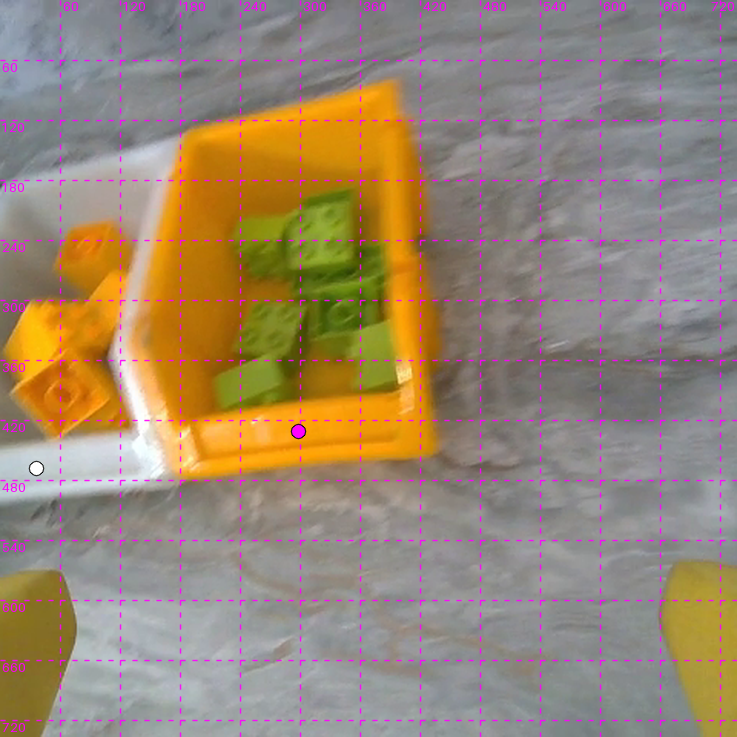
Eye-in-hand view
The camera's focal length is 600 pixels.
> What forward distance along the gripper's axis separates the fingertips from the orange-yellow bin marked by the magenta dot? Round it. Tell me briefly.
15 cm ahead.
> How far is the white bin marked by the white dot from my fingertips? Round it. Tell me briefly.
My estimate: 25 cm.
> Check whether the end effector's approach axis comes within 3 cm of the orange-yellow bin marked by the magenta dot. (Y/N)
N
